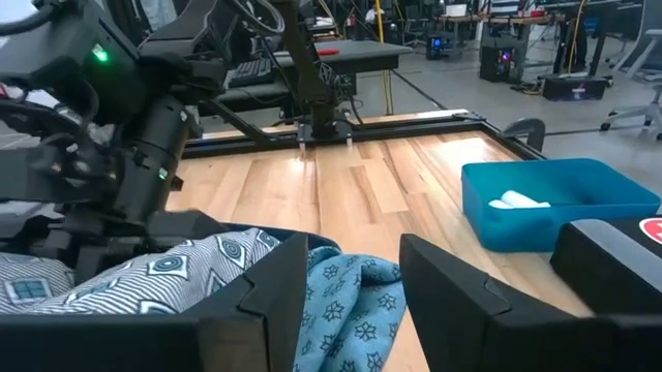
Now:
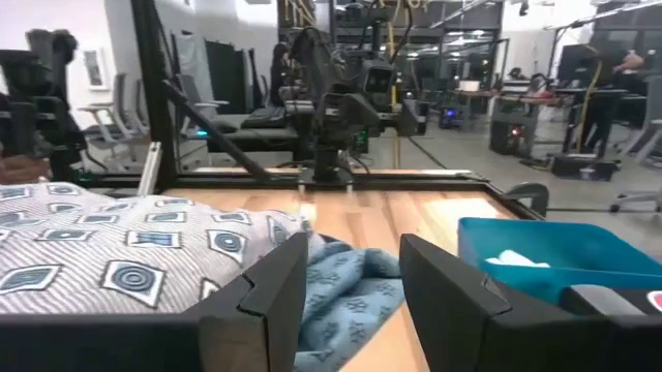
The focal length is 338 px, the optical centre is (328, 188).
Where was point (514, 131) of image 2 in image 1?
[504, 56]
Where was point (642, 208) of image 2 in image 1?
[632, 123]
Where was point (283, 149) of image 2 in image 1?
[275, 105]
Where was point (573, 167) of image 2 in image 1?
[565, 89]
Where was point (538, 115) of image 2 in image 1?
[528, 35]
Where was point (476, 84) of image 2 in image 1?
[463, 7]
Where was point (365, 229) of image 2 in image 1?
[371, 182]
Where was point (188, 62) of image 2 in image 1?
[155, 14]
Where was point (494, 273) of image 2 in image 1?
[498, 217]
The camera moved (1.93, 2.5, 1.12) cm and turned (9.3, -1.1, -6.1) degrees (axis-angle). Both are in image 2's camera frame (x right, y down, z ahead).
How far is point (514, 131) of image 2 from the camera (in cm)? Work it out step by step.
In image 1: (504, 56)
Lens distortion: small
With the camera's turn undone = (504, 56) rotated by (-9.3, 1.1, 6.1) degrees = (514, 134)
Shift in y = 134 - 131 = 3 px, too small to triangulate
Depth ≈ 462.4 cm
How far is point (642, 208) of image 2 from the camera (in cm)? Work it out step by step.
In image 1: (632, 123)
Lens distortion: small
With the camera's turn undone = (632, 123) rotated by (-9.3, 1.1, 6.1) degrees = (643, 211)
Shift in y = 211 - 208 = 3 px, too small to triangulate
Depth ≈ 295.2 cm
